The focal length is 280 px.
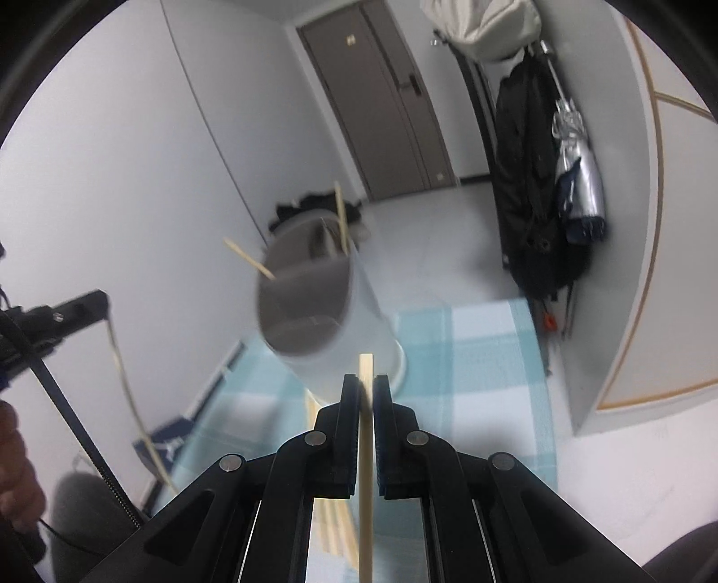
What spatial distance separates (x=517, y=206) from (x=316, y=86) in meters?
2.45

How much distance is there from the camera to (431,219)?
175.5 cm

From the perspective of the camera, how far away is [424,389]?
275 millimetres

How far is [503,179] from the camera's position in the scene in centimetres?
39.2

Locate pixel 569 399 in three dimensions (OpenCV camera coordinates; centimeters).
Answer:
(53.0, 23.0, 55.3)

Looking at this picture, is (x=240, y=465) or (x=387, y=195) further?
(x=387, y=195)

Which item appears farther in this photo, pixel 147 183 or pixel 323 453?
pixel 147 183

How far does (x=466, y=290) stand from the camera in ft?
3.45

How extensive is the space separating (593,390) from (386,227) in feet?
5.66

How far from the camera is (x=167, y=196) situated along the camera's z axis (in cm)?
84.5

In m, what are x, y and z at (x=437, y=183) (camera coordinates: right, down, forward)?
(0.639, -1.161, 2.257)

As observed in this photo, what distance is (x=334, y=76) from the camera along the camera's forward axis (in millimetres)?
1783

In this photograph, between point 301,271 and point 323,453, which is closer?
point 323,453

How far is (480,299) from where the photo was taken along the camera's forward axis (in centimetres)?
98.1

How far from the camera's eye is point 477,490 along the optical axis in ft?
0.20

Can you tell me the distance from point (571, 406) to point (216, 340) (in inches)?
50.85

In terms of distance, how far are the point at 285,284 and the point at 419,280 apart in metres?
1.03

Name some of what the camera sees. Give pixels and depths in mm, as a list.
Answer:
- blurred holder (314, 305): 269 mm
